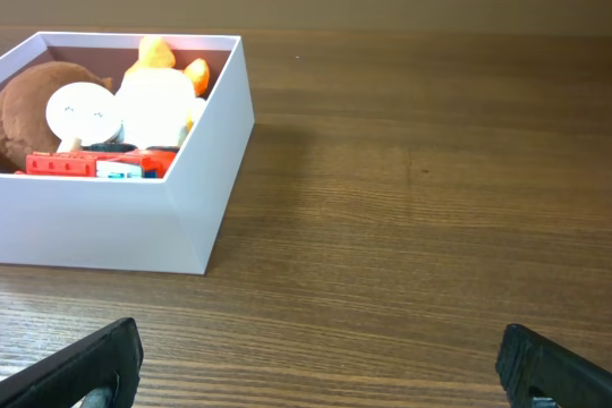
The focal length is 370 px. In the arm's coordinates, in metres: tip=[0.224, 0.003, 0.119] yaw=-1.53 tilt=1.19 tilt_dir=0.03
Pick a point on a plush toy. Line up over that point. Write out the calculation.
Plush toy: pixel (18, 135)
Where the gripper would land: below the picture
Offset right in the picture: about -0.225 m
Offset up in the picture: about 0.177 m
Picture right, in the arm's axes = (cos(yaw), sin(yaw)) = (cos(-1.53), sin(-1.53)) = (0.041, -0.999)
Picture up, in the arm's axes = (-sin(yaw), cos(yaw)) = (0.999, 0.041)
Move = offset right * picture right + offset up * picture up = -0.225 * (0.041, -0.999) + 0.177 * (0.999, 0.041) = (0.168, 0.232) m
Target = tip + move = (0.224, 0.003) + (0.168, 0.232) = (0.392, 0.235) m
Distance to move = sqrt(0.168^2 + 0.232^2) = 0.286 m
Lined up before the move (within 0.02 m)? 0.286 >= 0.02, so no
